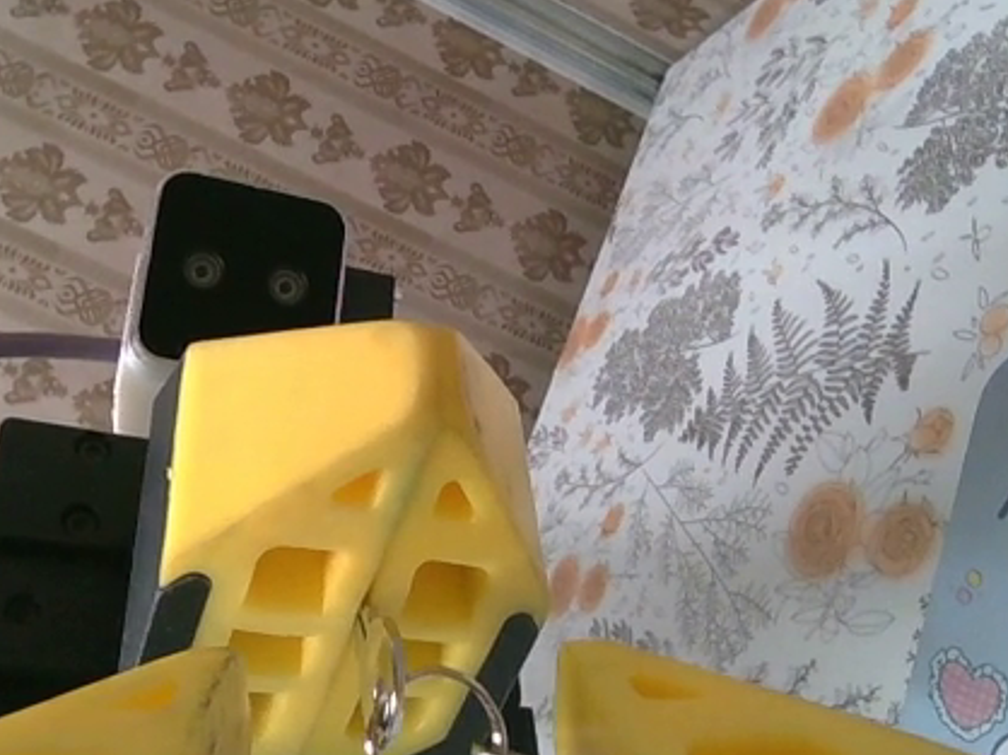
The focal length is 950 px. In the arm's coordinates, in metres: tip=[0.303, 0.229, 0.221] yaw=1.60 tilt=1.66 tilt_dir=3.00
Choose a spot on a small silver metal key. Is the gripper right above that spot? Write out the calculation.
Small silver metal key: at (387, 671)
Where the gripper would land: right of the image
Offset right in the image ~ -0.010 m
Offset up in the image ~ 0.020 m
Image right, in the arm's axes = (cos(yaw), sin(yaw)) = (cos(1.60), sin(1.60)) = (-0.029, 1.000)
Image up, in the arm's axes = (-sin(yaw), cos(yaw)) = (-1.000, -0.029)
Move = offset right * image right + offset up * image up = -0.010 * (-0.029, 1.000) + 0.020 * (-1.000, -0.029) = (-0.020, -0.011) m
New position = tip + move = (0.303, 0.229) + (-0.020, -0.011) = (0.283, 0.218) m
Length of the move = sqrt((-0.020)**2 + (-0.011)**2) = 0.023 m
Lined up (within 0.02 m)? 0.023 >= 0.02, so no
